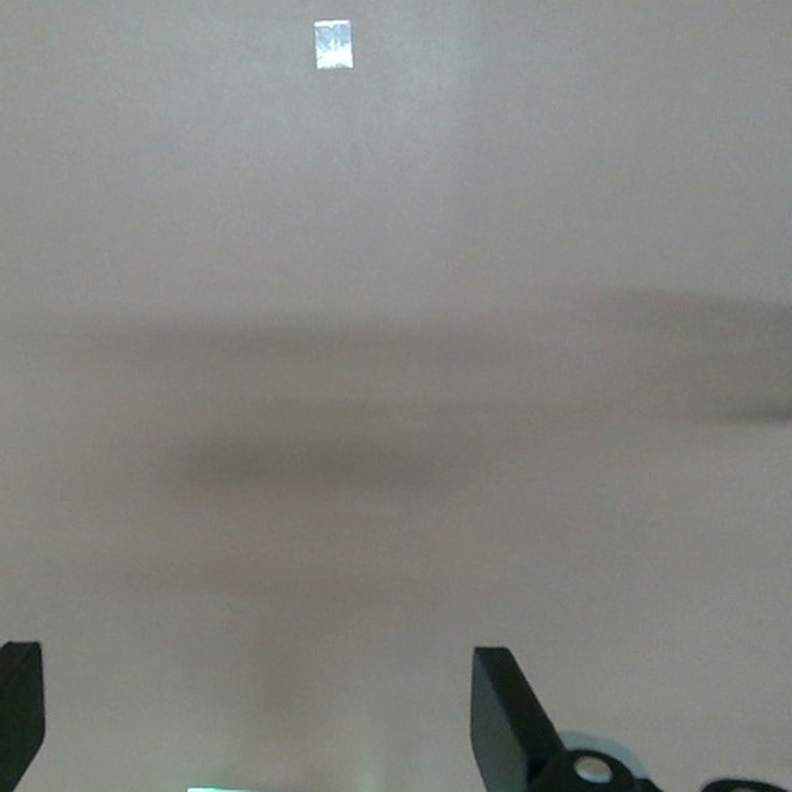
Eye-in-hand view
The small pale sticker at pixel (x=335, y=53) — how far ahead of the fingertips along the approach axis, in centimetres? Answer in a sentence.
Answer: Ignoring sideways offset, the small pale sticker at pixel (x=335, y=53) is ahead of the fingertips along the approach axis by 35.6 cm.
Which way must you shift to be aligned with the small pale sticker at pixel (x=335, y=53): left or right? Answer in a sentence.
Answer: Relative to the gripper, the small pale sticker at pixel (x=335, y=53) is on the right.
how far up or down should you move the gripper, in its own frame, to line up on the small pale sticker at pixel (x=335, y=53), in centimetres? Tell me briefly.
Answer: Go 25.9 cm up.
